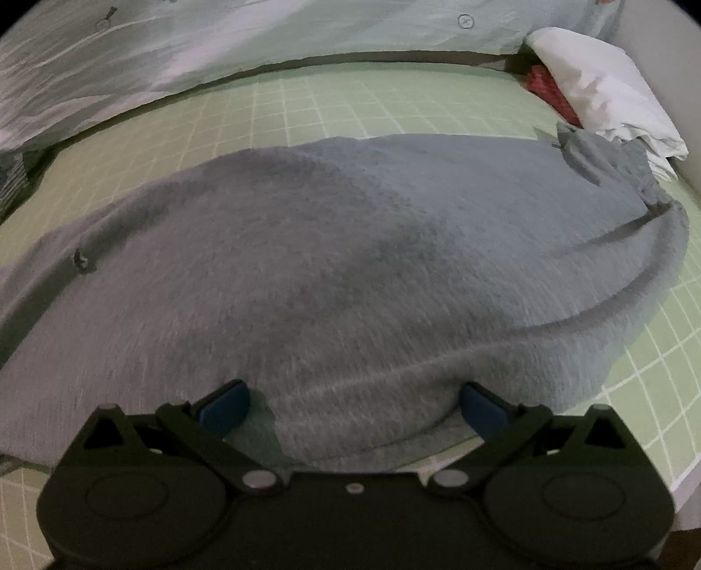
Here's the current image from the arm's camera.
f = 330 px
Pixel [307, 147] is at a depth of 243 mm.
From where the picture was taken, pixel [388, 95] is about 335 mm away.
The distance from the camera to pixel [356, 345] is 150 mm.
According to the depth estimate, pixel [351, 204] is 206 mm from the camera.
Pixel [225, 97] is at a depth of 347 mm.
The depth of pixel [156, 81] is 320 mm.
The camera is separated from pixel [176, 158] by 264 mm.
